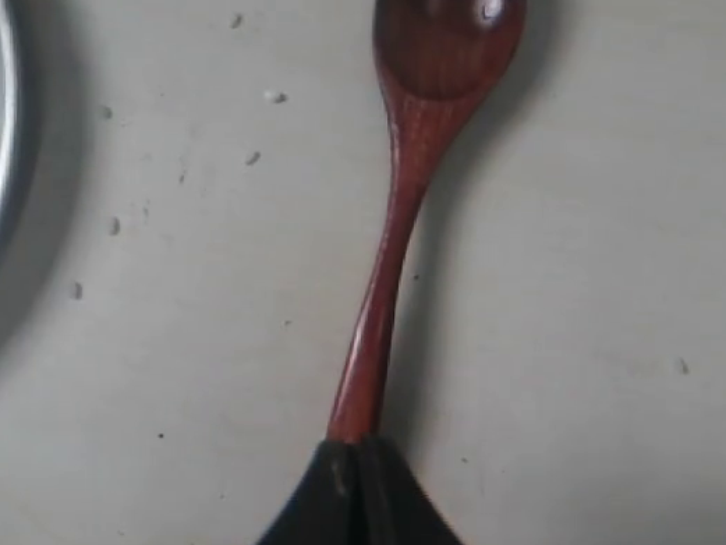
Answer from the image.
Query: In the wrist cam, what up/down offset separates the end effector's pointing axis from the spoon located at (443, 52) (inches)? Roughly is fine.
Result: The gripper's vertical error to the spoon located at (443, 52), expressed in its own frame, is 3 inches up.
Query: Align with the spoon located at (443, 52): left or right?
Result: Horizontally, the spoon located at (443, 52) is offset from the gripper to the right.
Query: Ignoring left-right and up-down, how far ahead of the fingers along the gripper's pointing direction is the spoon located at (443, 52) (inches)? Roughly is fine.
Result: The remaining forward travel before the fingers are even with the spoon located at (443, 52) is 4 inches.
